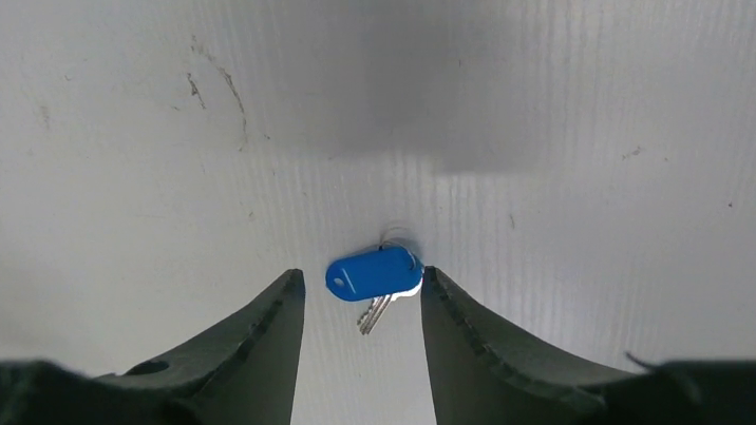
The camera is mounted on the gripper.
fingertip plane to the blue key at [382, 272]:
3 centimeters
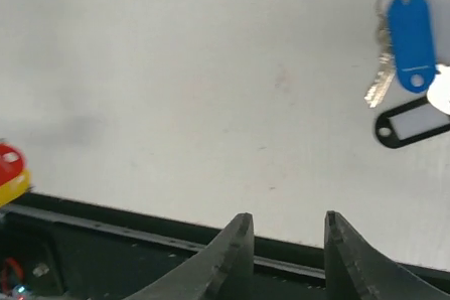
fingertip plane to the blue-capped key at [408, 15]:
11 centimeters
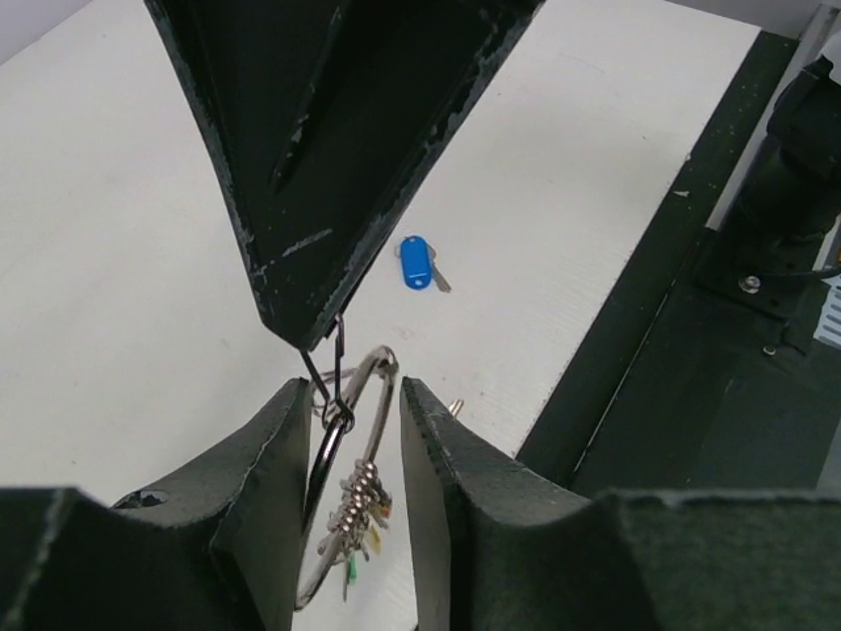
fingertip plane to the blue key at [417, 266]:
25 centimeters
